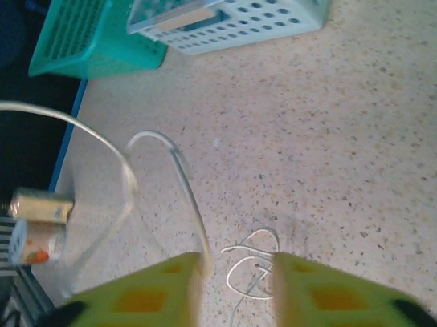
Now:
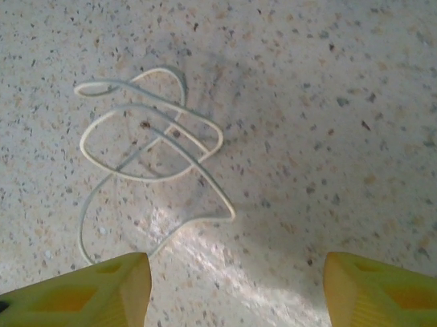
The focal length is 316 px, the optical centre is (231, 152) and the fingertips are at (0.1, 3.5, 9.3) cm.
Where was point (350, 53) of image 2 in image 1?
[360, 206]
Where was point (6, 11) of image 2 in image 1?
[176, 208]
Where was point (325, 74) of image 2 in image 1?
[350, 220]
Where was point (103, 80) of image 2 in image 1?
[232, 241]
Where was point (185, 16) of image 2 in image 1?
[270, 198]
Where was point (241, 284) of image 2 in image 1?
out of view
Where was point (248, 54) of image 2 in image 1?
[307, 214]
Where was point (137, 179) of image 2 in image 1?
[259, 298]
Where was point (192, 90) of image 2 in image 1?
[281, 239]
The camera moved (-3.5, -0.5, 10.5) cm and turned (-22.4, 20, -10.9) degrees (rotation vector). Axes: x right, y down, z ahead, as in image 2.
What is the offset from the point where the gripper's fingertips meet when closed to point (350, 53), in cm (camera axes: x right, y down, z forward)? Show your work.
Match in image 1: (360, 206)
Lens distortion: small
Corrected for the turn = (360, 206) rotated by (22.4, -20, 10.9) degrees = (243, 93)
Parallax in x = 243 − 350 = -107 px
Pixels from centre = 243 − 231 = 12 px
Depth = (focal length × move right − pixels from centre × move ahead) / parallax = (316 × (-3.5) − 12 × 10.5) / (-107) = (-1106 − 126) / (-107) = -1232 / (-107) = 11.5 cm
Right of the camera = (x − centre x) × depth / focal length = (350 − 231) × 11.5 / 316 = 4.3 cm
Down from the camera = (y − centre y) × depth / focal length = (53 − 152) × 11.5 / 316 = -3.6 cm
Offset = (right, down, depth) − fingertips = (4.3, -3.6, 11.5) − (0.1, 3.5, 9.3) = (4.2, -7.1, 2.2) cm
Between the fingers? no
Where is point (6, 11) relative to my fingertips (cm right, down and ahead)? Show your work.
Match in image 1: (176, 208)
Lens distortion: small
Corrected for the turn = (176, 208) rotated by (22.4, -20, 10.9) degrees = (48, 56)
Parallax in y = 56 − 11 = 45 px
Pixels from centre = 56 − 152 = -96 px
Depth = (focal length × move down − pixels from centre × move ahead) / parallax = (316 × (-0.5) − (-96) × 10.5) / 45 = (-158 − (-1008)) / 45 = 850 / 45 = 18.9 cm
Right of the camera ≈ -13.7 cm
Down from the camera ≈ -8.6 cm
Offset = (right, down, depth) − fingertips = (-13.7, -8.6, 18.9) − (0.1, 3.5, 9.3) = (-13.8, -12.1, 9.6) cm
Between the fingers? no
